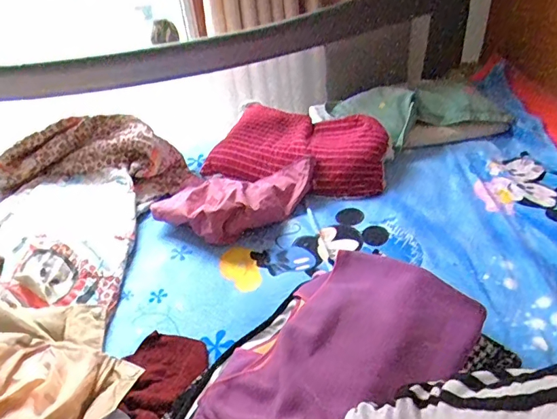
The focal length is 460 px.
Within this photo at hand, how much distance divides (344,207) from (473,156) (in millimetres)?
390

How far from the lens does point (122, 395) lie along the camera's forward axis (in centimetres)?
72.5

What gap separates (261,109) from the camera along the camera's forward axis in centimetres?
133.3

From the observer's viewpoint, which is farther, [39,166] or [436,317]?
[39,166]

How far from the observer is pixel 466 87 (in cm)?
121.8

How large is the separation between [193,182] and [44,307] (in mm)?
456

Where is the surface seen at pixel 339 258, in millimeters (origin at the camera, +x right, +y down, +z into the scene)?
(112, 88, 841)

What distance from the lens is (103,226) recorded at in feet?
3.254

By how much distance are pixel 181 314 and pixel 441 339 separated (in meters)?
0.466

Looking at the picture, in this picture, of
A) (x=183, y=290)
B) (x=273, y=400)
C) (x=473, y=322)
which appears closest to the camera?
(x=273, y=400)

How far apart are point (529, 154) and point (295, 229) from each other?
0.643 meters

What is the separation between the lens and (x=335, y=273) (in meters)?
0.820

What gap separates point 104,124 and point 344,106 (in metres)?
0.659

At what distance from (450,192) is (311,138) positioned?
0.358 meters

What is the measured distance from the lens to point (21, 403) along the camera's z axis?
672 mm

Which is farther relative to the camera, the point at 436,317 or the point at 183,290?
the point at 183,290

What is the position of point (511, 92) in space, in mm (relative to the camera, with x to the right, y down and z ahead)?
(599, -300, 1190)

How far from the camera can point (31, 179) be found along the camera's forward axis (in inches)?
46.29

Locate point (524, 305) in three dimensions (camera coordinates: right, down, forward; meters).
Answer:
(0.445, 0.174, 0.836)

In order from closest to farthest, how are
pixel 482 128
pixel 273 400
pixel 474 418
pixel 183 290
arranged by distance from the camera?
pixel 474 418 → pixel 273 400 → pixel 183 290 → pixel 482 128

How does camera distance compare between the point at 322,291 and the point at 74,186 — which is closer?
the point at 322,291

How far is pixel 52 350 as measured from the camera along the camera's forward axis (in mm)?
746

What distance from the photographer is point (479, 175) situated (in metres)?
1.117
